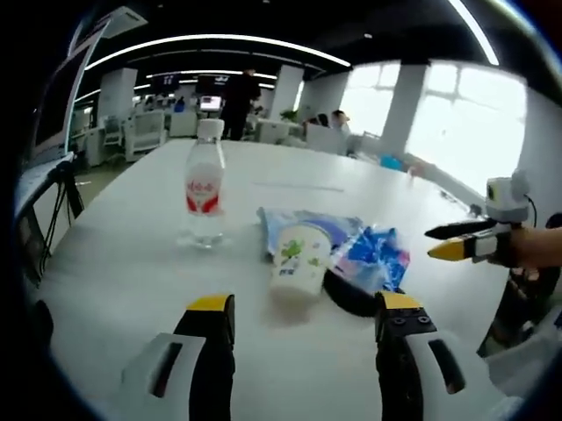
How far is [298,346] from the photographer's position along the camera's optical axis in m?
0.161

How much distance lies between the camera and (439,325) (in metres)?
0.193

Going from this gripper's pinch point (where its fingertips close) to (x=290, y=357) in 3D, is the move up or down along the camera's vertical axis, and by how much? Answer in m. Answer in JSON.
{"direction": "down", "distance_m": 0.091}

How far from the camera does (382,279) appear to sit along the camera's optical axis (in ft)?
0.651

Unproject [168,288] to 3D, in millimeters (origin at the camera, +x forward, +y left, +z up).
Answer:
(173, 161, -87)

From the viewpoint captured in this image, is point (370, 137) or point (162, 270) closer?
point (162, 270)

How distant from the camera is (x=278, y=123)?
280.7 cm

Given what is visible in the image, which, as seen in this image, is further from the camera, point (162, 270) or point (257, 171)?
point (257, 171)

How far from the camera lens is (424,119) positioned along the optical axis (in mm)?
2014

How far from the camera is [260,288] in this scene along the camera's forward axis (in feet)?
0.714

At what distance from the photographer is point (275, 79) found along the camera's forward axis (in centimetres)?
460.9

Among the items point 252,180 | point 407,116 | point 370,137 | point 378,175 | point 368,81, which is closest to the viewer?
point 252,180

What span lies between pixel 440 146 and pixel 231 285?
2789 mm

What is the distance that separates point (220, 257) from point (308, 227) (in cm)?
13.3

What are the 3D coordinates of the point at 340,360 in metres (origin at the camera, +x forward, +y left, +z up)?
(0.150, -0.043, -0.153)

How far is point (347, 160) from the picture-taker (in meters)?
1.116

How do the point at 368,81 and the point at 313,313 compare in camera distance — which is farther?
the point at 368,81

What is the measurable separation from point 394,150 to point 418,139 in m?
0.483

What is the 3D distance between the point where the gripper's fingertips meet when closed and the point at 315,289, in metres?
0.062

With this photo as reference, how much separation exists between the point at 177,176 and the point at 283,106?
5.457 metres

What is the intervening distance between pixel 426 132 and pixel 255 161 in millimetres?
2627

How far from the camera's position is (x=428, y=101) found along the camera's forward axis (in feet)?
6.105

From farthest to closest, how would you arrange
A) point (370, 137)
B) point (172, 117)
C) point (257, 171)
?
point (172, 117) → point (370, 137) → point (257, 171)

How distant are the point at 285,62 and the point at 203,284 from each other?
6.072 m

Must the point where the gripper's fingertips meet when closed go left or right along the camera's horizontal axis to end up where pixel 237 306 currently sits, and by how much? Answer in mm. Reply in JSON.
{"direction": "left", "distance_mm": 68}

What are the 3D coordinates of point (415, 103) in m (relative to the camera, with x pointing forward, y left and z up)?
(2.067, -1.793, 1.741)

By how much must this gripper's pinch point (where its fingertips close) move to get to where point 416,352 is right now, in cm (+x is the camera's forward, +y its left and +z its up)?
(-7.9, -4.7, -0.1)
